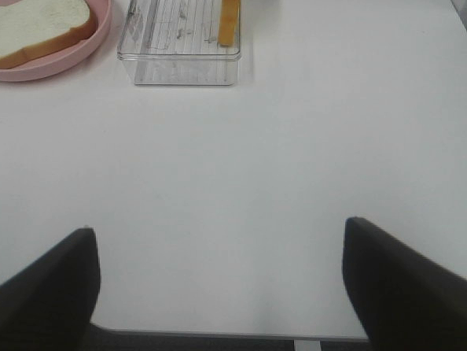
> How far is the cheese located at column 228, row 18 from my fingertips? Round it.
37 cm
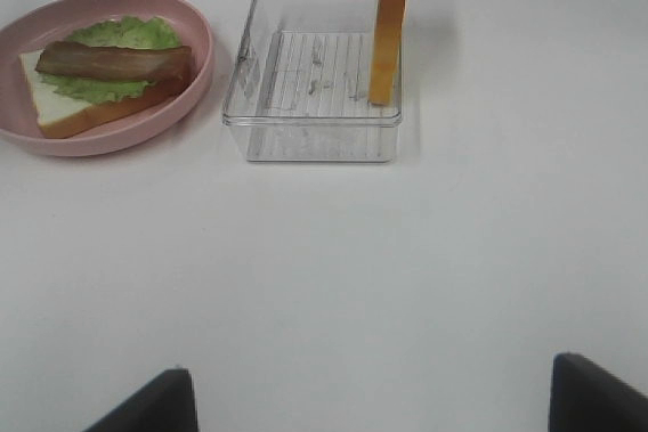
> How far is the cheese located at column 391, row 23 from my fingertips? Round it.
36 cm
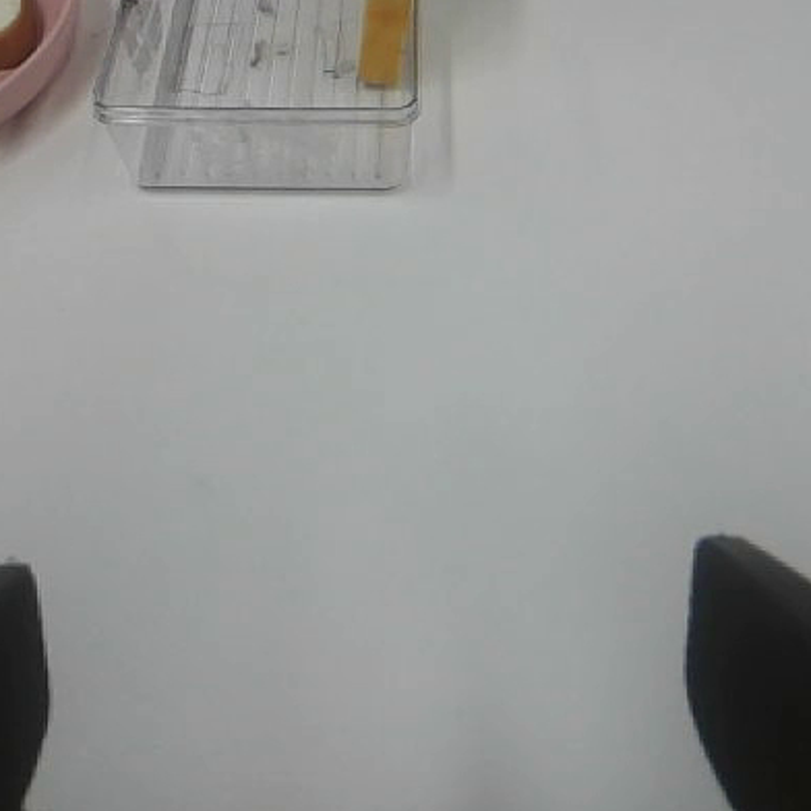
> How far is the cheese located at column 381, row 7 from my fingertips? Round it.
37 cm
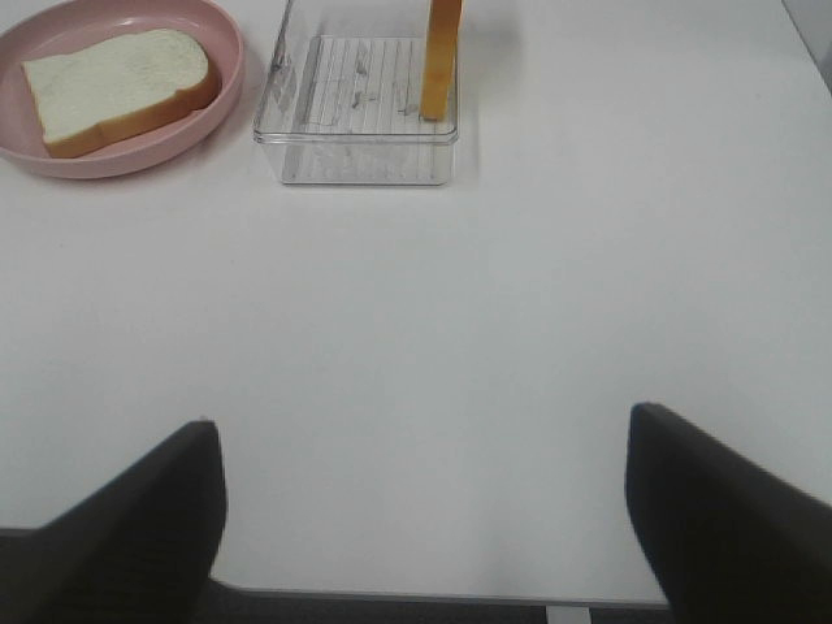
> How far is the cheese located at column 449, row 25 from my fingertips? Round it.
36 cm
